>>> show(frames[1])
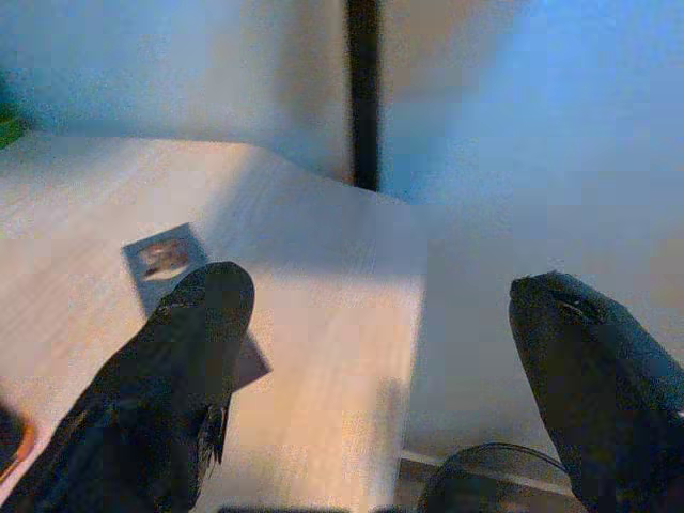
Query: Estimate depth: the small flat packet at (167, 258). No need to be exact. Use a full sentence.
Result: Looking through the camera, the small flat packet at (167, 258) is about 24 cm away.
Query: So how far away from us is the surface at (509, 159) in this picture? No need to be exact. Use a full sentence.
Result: By my estimate, the surface at (509, 159) is 32 cm from the camera.
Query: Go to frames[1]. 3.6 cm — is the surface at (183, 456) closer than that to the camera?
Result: Nope.
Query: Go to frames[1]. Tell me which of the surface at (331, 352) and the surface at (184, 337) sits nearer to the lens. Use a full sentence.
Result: Weighing the surface at (331, 352) against the surface at (184, 337) for camera distance, the nearer is the surface at (184, 337).
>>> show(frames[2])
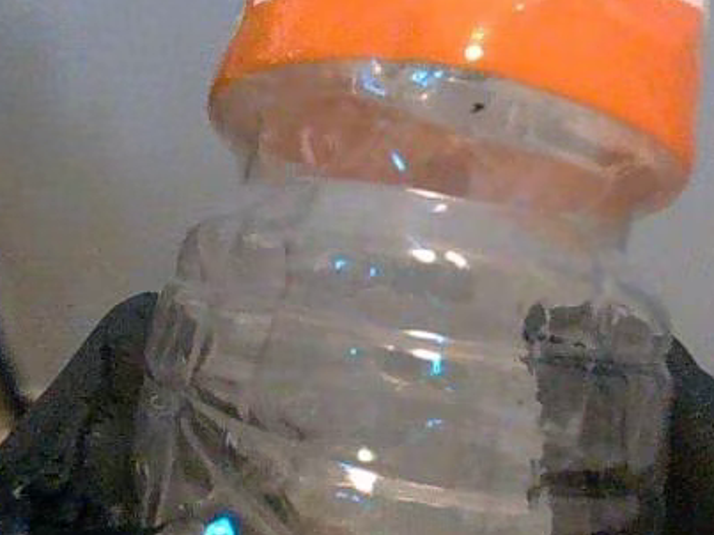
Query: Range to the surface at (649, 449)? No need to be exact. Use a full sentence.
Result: By my estimate, the surface at (649, 449) is 7 cm from the camera.
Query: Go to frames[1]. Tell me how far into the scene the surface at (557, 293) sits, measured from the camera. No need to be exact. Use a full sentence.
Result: The surface at (557, 293) has a depth from the camera of 9 cm.
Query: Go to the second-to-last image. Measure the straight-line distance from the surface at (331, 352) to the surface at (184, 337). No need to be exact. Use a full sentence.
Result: The segment joining the surface at (331, 352) and the surface at (184, 337) has a length of 15 cm.
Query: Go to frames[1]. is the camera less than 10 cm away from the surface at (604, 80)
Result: Nope.
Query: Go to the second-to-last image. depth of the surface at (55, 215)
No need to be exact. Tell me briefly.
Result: The surface at (55, 215) is at a depth of 27 cm.
